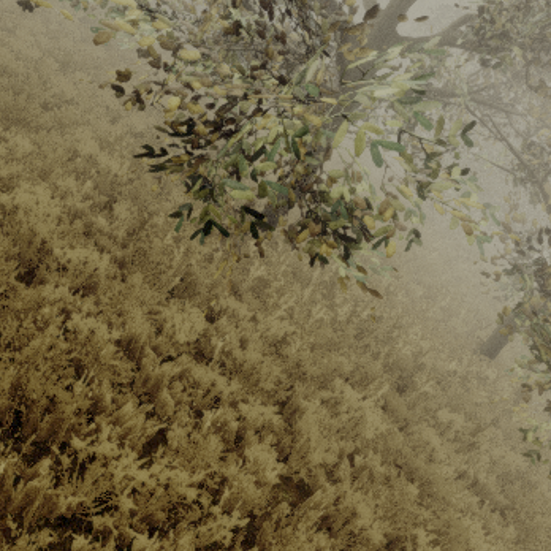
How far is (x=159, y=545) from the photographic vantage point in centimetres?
390

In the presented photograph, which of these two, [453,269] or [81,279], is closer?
[81,279]

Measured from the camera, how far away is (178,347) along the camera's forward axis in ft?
19.6

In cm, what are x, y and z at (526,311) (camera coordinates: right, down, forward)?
(343, 45, 718)

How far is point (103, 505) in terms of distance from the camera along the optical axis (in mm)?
3859

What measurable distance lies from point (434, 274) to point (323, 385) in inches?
394

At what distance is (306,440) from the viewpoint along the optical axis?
5704 mm

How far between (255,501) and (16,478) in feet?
6.77

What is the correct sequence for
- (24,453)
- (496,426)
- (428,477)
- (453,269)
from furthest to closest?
1. (453,269)
2. (496,426)
3. (428,477)
4. (24,453)

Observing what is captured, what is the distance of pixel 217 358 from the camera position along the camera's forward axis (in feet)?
20.0

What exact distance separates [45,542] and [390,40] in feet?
27.3

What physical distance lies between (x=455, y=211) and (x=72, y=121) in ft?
22.2

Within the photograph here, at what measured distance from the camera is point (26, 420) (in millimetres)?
4171

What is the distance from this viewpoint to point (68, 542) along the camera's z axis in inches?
151

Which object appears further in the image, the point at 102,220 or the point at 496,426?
the point at 496,426

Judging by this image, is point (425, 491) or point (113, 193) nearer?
point (425, 491)

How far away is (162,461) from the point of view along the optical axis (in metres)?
3.93

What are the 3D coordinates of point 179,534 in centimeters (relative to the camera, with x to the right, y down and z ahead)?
(-74, 194, 408)

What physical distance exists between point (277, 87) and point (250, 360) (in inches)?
123

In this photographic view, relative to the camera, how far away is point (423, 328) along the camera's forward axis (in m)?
10.5

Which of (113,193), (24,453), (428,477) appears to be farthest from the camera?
(113,193)

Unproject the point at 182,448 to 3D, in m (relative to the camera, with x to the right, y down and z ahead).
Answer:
(-0.86, 1.56, 4.82)

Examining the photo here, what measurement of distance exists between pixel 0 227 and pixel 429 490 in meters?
5.89
